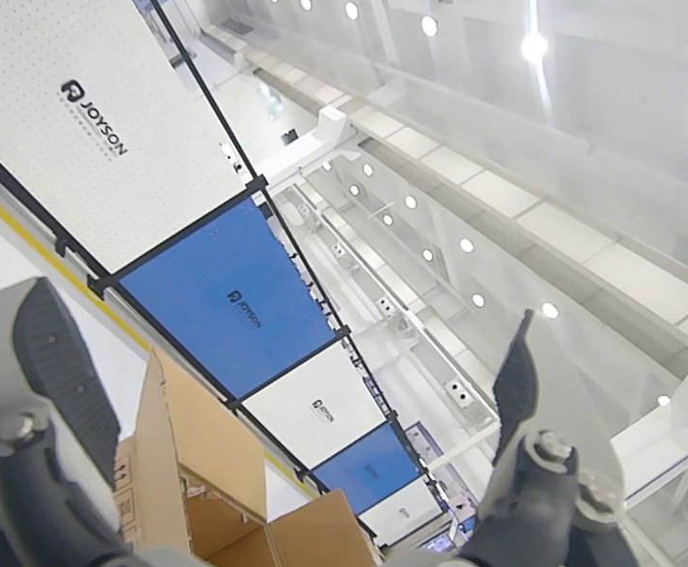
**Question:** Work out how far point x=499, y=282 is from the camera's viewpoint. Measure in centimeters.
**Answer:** 1054.9 cm

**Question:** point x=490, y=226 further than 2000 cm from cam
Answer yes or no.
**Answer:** no

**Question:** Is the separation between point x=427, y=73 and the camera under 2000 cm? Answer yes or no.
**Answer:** yes

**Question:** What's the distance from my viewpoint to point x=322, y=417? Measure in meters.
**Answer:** 4.063 m

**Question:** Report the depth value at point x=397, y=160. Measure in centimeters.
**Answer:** 1195.7 cm

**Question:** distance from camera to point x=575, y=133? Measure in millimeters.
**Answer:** 8855 mm

